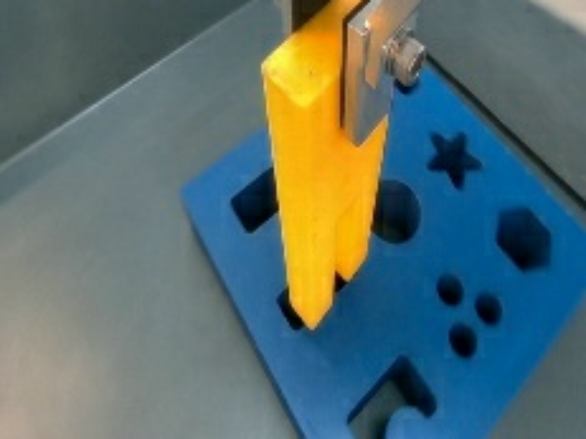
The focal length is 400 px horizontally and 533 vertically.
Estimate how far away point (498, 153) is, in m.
0.323
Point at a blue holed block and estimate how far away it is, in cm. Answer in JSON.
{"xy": [473, 270], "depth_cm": 27.9}
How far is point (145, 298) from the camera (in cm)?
31.7
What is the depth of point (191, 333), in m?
0.305
